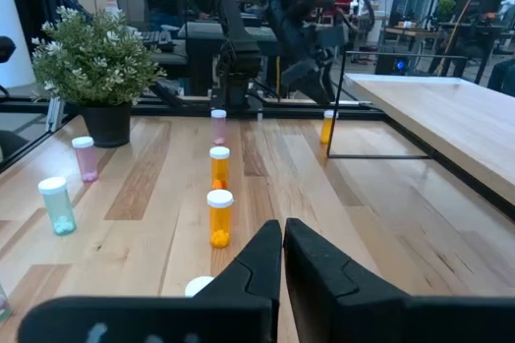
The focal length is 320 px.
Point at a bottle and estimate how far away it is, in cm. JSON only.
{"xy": [53, 186], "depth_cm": 33.2}
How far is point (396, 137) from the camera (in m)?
0.687
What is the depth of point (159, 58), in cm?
106.2
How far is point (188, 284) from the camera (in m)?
0.300
